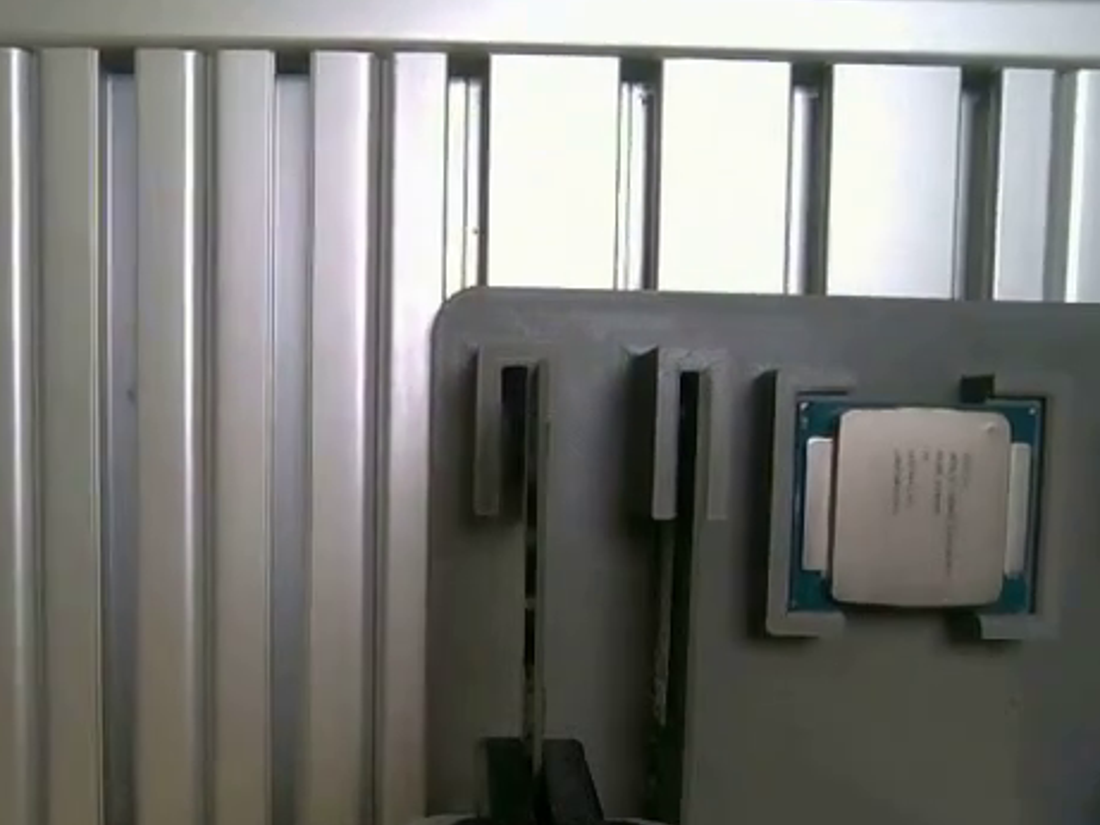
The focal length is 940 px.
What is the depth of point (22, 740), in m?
0.220
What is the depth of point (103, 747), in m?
0.220
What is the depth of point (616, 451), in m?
0.213
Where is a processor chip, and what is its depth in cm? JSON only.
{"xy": [919, 470], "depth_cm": 19.9}
